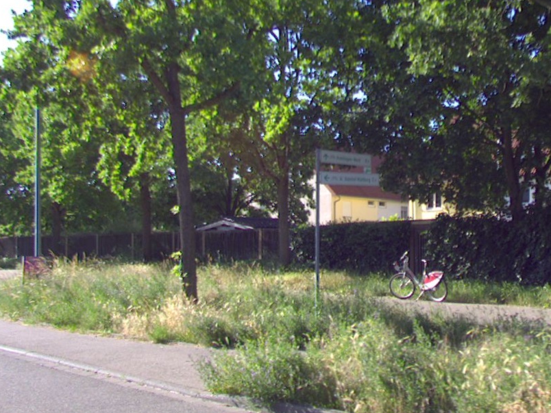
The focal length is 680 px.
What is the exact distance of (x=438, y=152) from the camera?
62.4 ft

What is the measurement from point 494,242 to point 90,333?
1286 centimetres

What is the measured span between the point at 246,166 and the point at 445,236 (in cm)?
994

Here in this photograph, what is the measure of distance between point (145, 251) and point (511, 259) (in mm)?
18658

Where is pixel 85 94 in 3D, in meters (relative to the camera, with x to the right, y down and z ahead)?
(-3.54, -2.05, 13.36)

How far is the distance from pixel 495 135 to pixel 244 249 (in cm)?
1278

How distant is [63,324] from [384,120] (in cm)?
1029

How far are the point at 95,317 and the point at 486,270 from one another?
1251cm

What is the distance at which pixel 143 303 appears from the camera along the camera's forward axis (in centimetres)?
1317

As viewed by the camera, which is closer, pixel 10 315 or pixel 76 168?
pixel 10 315

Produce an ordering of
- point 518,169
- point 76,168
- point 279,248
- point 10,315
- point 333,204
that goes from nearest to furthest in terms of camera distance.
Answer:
point 10,315
point 518,169
point 279,248
point 76,168
point 333,204

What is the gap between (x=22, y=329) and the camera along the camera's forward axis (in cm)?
1388

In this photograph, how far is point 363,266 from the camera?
24.2 meters

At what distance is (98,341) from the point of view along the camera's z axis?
11650 millimetres

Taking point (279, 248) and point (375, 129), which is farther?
point (279, 248)

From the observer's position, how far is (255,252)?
96.3 ft

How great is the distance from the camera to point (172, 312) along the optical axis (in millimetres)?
12334

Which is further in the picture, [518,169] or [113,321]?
[518,169]

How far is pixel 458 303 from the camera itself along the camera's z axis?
15764 mm

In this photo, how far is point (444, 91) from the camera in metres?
17.5

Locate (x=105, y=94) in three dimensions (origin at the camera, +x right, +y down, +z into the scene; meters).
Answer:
(-3.57, -2.30, 15.03)

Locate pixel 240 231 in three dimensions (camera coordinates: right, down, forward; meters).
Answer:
(-1.49, 1.09, 30.76)

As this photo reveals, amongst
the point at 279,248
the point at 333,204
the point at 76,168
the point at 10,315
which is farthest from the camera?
the point at 333,204
